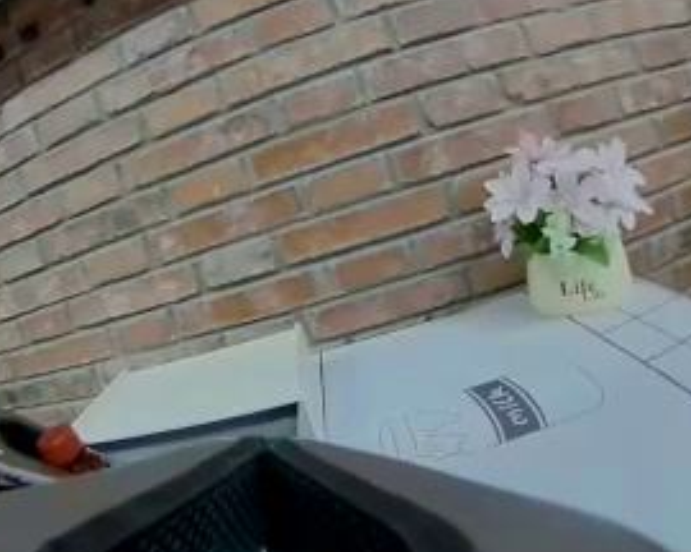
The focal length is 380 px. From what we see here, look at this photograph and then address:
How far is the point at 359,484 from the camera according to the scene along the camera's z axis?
84mm

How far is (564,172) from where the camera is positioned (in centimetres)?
37.6

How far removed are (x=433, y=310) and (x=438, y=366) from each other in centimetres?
13.4

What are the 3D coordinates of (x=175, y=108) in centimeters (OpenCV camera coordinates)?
(-22.8, -23.4, 47.0)

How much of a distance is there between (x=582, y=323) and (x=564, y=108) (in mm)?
298

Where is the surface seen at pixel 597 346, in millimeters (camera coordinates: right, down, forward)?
(257, 71, 374)

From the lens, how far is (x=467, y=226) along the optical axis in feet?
1.753

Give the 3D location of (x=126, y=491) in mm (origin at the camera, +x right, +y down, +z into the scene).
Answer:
(-45, 49, 70)

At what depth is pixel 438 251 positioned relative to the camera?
1.772 feet

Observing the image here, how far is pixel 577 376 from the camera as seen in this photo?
0.344m

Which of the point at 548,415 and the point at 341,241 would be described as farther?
the point at 341,241

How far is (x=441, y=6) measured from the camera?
463mm

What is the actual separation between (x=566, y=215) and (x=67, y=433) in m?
0.478

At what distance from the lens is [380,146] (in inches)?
19.79

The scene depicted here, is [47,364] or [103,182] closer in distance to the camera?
[103,182]

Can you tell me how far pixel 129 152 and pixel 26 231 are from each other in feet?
0.772

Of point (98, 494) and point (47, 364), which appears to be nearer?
point (98, 494)

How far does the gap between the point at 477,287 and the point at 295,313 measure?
0.260 m

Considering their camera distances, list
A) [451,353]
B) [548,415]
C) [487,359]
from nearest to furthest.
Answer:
[548,415] < [487,359] < [451,353]

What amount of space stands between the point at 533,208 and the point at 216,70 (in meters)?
0.425

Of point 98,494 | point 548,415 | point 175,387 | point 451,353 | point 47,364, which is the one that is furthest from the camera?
point 47,364

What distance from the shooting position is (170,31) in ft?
1.453

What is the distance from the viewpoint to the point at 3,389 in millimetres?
559
